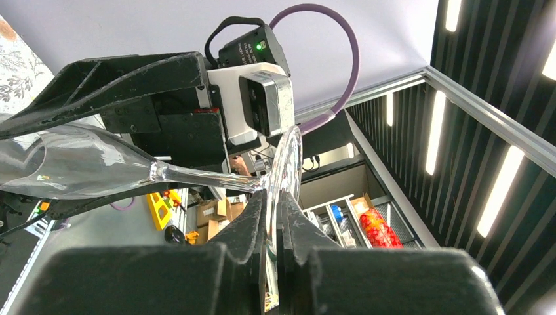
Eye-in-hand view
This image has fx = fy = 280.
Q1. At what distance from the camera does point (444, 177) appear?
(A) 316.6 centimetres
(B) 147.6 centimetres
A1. (A)

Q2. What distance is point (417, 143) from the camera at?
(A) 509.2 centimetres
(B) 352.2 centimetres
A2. (B)

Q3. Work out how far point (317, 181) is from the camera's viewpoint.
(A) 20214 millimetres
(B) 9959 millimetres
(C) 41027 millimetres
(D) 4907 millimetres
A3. (D)

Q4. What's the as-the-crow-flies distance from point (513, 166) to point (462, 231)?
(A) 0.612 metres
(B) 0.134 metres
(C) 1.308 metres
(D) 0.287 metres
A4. (C)

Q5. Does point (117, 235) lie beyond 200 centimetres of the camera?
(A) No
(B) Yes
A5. (A)

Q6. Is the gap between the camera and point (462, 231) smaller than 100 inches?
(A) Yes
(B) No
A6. (B)

